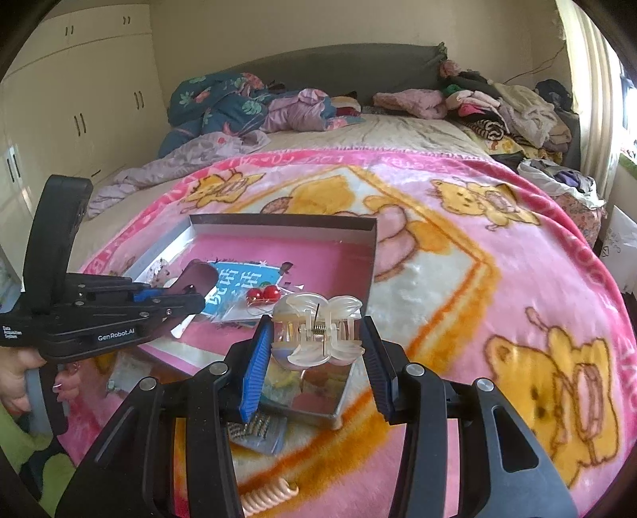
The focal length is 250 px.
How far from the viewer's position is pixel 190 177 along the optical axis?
609 mm

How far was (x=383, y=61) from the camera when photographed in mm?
1333

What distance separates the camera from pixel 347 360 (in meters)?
0.099

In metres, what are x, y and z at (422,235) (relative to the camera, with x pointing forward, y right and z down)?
(0.303, 0.141, -0.035)

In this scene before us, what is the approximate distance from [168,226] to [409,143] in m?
0.784

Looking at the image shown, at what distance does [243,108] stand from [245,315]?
125.1 cm

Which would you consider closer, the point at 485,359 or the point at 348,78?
the point at 485,359

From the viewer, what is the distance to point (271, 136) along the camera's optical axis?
1.104 meters

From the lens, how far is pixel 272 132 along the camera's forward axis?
3.875 feet

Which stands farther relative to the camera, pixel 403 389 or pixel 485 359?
pixel 485 359

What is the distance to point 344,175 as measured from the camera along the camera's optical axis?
503mm

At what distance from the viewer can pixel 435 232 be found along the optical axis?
0.306 m

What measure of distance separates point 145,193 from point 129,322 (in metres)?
0.917

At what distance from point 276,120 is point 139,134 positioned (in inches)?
75.92

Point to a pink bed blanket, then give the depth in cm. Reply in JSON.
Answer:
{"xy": [497, 255], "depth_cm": 25.4}

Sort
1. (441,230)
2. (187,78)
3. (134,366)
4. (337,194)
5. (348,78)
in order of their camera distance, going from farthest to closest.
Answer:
(187,78) → (348,78) → (337,194) → (441,230) → (134,366)

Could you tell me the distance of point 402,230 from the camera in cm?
31.9

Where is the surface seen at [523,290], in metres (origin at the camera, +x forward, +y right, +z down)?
(0.202, 0.236, 0.033)
